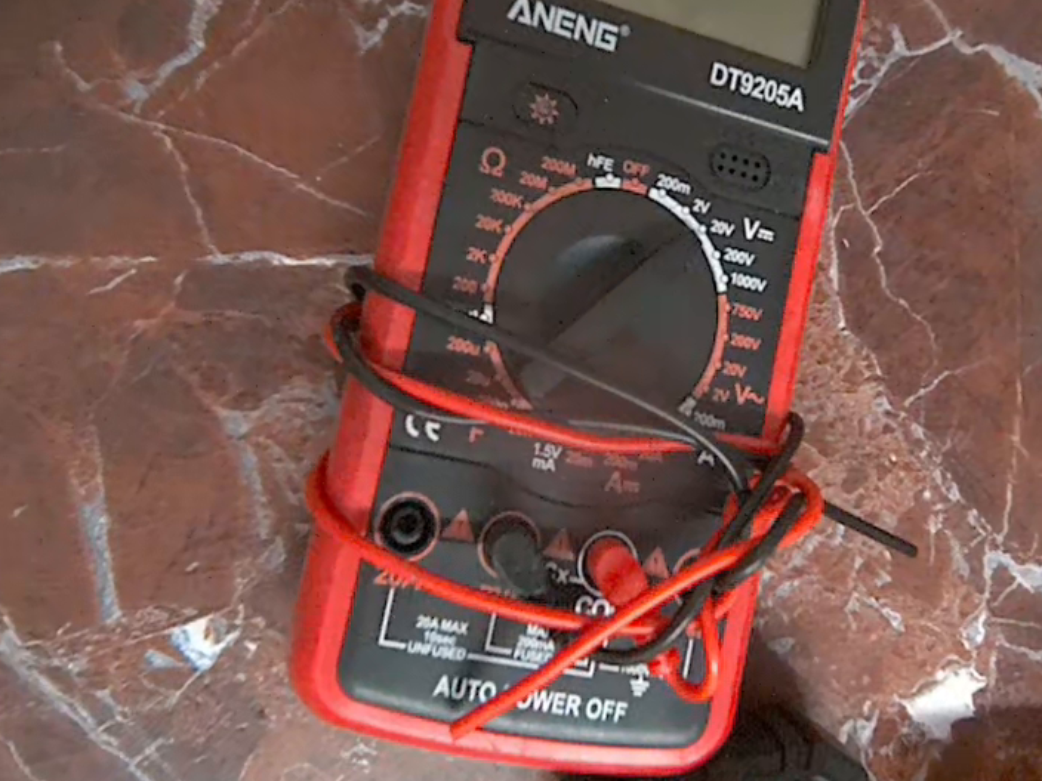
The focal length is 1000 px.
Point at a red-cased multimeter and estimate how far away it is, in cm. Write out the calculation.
Pixel: (606, 206)
Edge pixels: (386, 216), (808, 294)
Apparent size = √((808 − 386)² + (294 − 216)²) = 429 px
Actual size ≈ 8.4 cm
Distance from the camera = focal length × actual size / apparent size = 1000 × 8.4 / 429 = 19.6 cm
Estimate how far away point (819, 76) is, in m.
0.203
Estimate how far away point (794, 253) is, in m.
0.201
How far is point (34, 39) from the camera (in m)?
0.197
